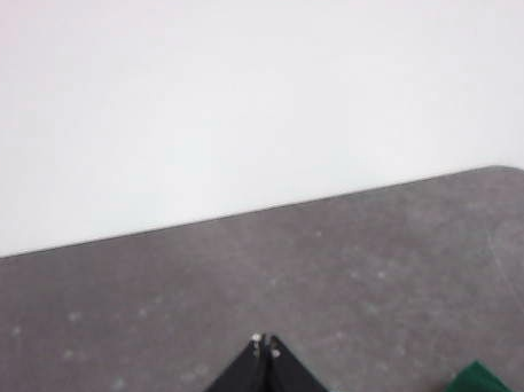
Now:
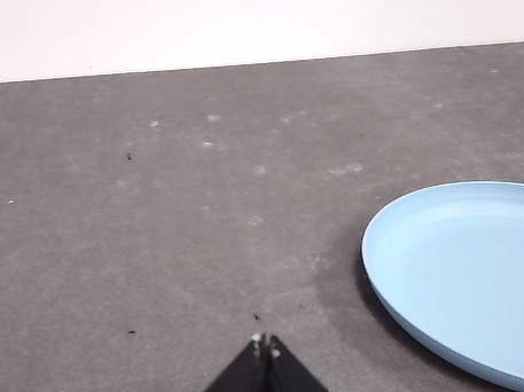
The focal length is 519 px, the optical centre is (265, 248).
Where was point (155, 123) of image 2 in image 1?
[17, 330]
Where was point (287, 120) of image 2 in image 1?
[143, 313]
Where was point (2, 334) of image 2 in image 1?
out of view
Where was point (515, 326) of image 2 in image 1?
out of view
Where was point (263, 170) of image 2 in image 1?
[121, 383]
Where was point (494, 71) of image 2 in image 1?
[319, 234]
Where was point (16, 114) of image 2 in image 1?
out of view
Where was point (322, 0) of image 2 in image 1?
[171, 181]
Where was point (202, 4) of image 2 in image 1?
[59, 194]
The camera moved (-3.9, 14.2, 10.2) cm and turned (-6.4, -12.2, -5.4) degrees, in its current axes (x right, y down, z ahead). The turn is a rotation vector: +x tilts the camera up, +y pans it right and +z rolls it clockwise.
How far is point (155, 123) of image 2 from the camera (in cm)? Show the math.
Same point in image 1: (17, 330)
Lens distortion: small
Corrected for the turn = (17, 330) rotated by (6.4, 12.2, 5.4) degrees = (140, 251)
Parallax in y = 251 − 123 = 128 px
Pixels from centre = 251 − 248 = 3 px
Depth = (focal length × move down − pixels from centre × move ahead) ÷ parallax = (519 × 14.2 − 3 × 10.2) ÷ 128 = (7369.8 − 30.6) ÷ 128 = 7339.2 ÷ 128 = 57.3 cm
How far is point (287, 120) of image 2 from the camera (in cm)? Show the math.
Same point in image 1: (143, 313)
Lens distortion: small
Corrected for the turn = (143, 313) rotated by (6.4, 12.2, 5.4) degrees = (253, 247)
Parallax in y = 247 − 120 = 127 px
Pixels from centre = 247 − 248 = -1 px
Depth = (focal length × move down − pixels from centre × move ahead) ÷ parallax = (519 × 14.2 − (-1) × 10.2) ÷ 127 = (7369.8 − (-10.2)) ÷ 127 = 7380 ÷ 127 = 58.1 cm
